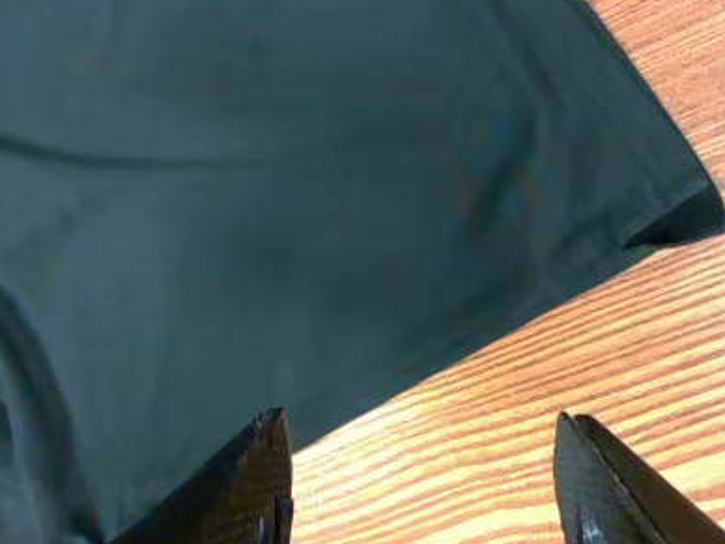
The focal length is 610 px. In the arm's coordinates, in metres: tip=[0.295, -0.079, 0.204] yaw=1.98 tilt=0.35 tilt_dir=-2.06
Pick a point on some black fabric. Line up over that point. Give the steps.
Black fabric: at (262, 135)
Spot straight below the gripper: (537, 223)
Error right in the picture ≈ -0.150 m
Error up in the picture ≈ 0.042 m
Picture right, in the arm's axes = (cos(yaw), sin(yaw)) = (cos(1.98), sin(1.98)) = (-0.398, 0.917)
Picture up, in the arm's axes = (-sin(yaw), cos(yaw)) = (-0.917, -0.398)
Move = error right × picture right + error up × picture up = -0.150 × (-0.398, 0.917) + 0.042 × (-0.917, -0.398) = (0.021, -0.154) m
New position = tip + move = (0.295, -0.079) + (0.021, -0.154) = (0.316, -0.233) m
Distance to move = √(0.021² + (-0.154)²) = 0.155 m
Already lined up (within 0.02 m)? 0.155 ≥ 0.02, so no
